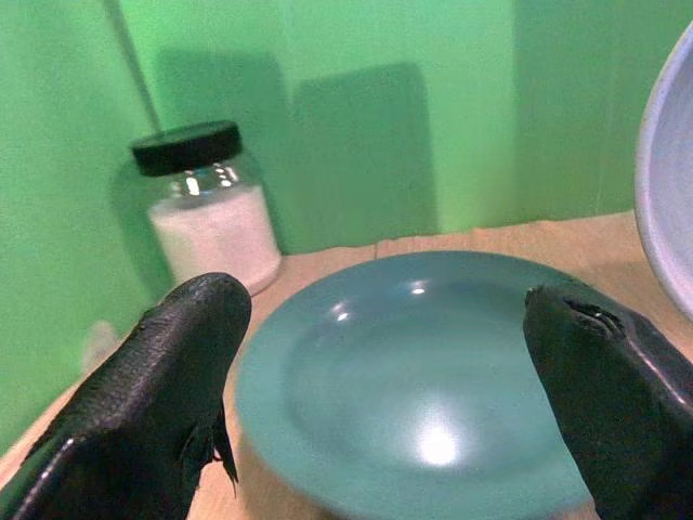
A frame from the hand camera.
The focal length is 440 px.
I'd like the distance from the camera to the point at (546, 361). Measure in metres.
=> ~0.091 metres.
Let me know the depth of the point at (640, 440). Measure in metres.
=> ~0.065 metres.
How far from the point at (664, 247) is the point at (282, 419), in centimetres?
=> ~20.2 centimetres.
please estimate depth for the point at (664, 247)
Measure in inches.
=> ~7.5 inches.
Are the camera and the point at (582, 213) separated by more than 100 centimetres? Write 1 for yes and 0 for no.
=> 0
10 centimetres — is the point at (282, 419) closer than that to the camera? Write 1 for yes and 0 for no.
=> 0
